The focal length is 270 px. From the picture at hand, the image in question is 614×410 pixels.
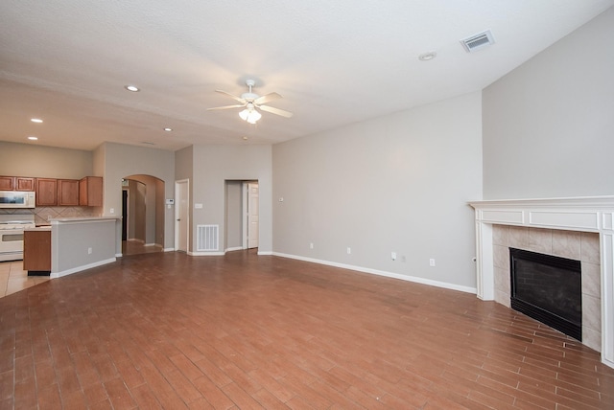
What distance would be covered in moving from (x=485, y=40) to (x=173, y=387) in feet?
13.8

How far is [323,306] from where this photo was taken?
356cm

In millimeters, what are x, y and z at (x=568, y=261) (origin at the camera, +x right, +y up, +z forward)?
(2723, -585, 2801)

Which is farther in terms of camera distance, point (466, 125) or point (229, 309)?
point (466, 125)

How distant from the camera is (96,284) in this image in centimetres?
455

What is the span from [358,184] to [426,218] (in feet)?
4.87

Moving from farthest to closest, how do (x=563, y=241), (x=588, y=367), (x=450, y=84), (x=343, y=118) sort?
(x=343, y=118)
(x=450, y=84)
(x=563, y=241)
(x=588, y=367)

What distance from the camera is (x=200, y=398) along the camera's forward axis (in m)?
1.83

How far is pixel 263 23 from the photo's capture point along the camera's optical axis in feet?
8.21

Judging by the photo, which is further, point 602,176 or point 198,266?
point 198,266

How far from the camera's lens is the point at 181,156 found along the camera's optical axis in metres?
7.81

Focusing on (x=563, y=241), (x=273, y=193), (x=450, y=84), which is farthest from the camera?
(x=273, y=193)

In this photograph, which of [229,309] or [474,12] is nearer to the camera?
[474,12]

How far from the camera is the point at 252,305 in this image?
3.58 metres

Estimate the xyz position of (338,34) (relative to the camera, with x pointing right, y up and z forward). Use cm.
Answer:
(31, 169, 267)

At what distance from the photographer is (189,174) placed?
744 cm

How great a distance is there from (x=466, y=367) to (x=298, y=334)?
1500mm

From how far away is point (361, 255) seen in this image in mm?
5383

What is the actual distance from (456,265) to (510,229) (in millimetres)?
990

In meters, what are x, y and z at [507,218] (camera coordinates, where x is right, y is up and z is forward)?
(2.51, -0.17, 3.36)

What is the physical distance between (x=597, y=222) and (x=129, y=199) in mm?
12566

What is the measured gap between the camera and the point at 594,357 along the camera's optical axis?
2338mm

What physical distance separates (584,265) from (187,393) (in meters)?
3.68
